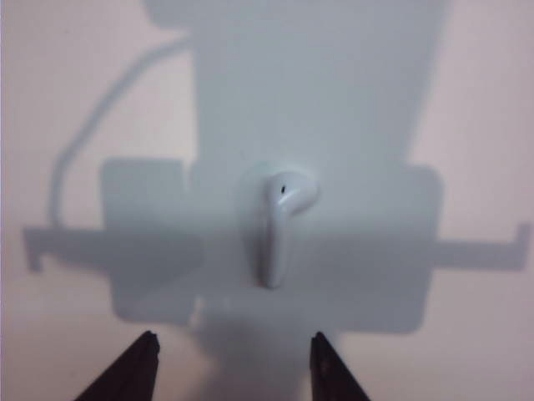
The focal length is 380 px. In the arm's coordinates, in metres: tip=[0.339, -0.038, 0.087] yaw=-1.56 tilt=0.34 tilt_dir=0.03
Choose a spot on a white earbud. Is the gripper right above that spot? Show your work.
White earbud: pixel (292, 191)
Spot straight below the gripper: (251, 270)
Offset right in the picture ≈ 0.015 m
Offset up in the picture ≈ 0.031 m
Picture right, in the arm's axes = (cos(yaw), sin(yaw)) = (cos(-1.56), sin(-1.56)) = (0.011, -1.000)
Picture up, in the arm's axes = (-sin(yaw), cos(yaw)) = (1.000, 0.011)
Move = offset right × picture right + offset up × picture up = 0.015 × (0.011, -1.000) + 0.031 × (1.000, 0.011) = (0.031, -0.015) m
Goal = tip + move = (0.339, -0.038) + (0.031, -0.015) = (0.370, -0.053) m
Length of the move = √(0.031² + (-0.015)²) = 0.034 m
Lined up (within 0.02 m)? 0.034 ≥ 0.02, so no
